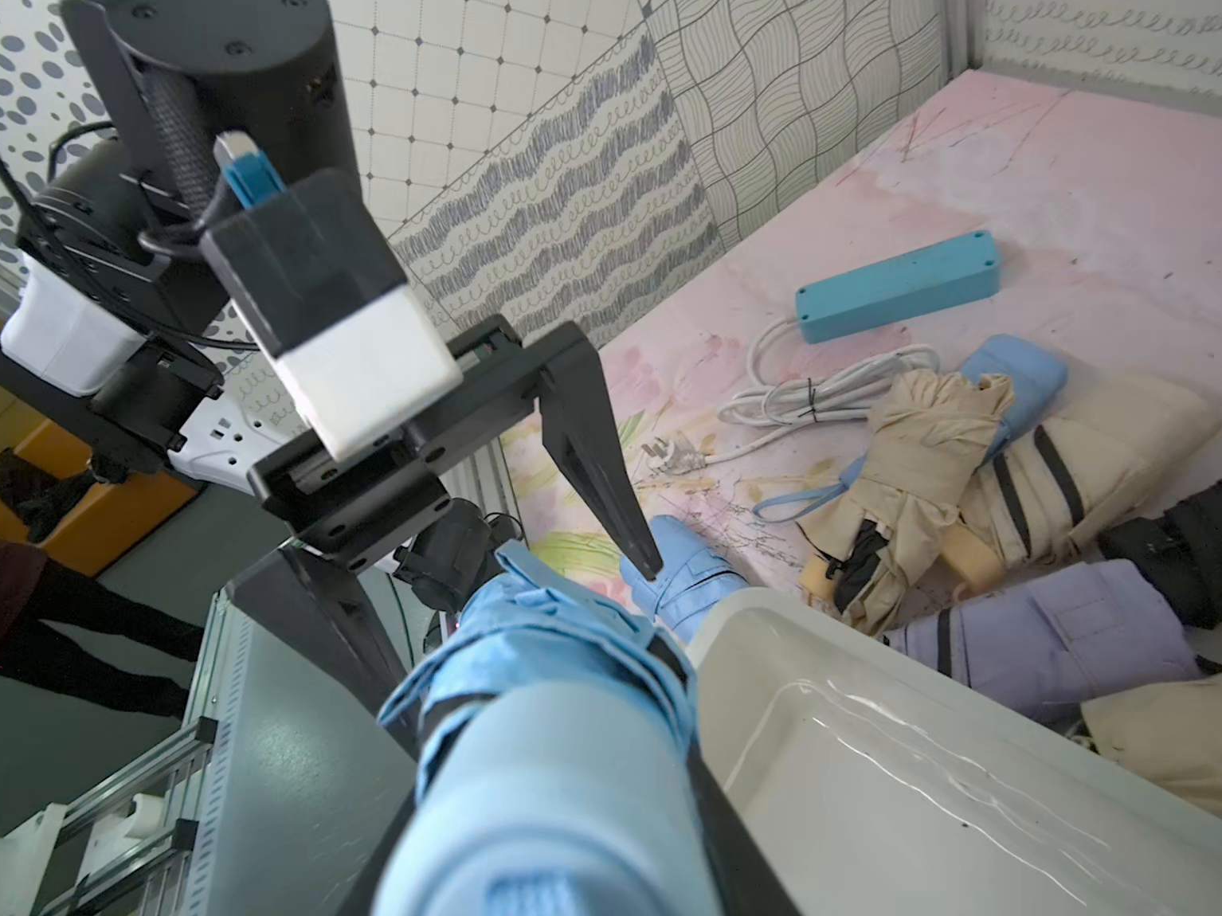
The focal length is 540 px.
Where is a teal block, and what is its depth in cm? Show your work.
Position in the image: (943, 275)
Edge pixels: (891, 259), (907, 318)
Apparent span = √((907 − 891)² + (318 − 259)²) = 61 px
Actual span ≈ 5.6 cm
Distance = focal length × actual span ÷ apparent span = 540 × 5.6 ÷ 61 = 49.6 cm
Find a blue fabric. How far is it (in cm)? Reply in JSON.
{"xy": [1007, 354], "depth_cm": 39.5}
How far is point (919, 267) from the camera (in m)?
0.488
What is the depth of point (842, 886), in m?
0.322
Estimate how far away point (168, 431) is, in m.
0.412
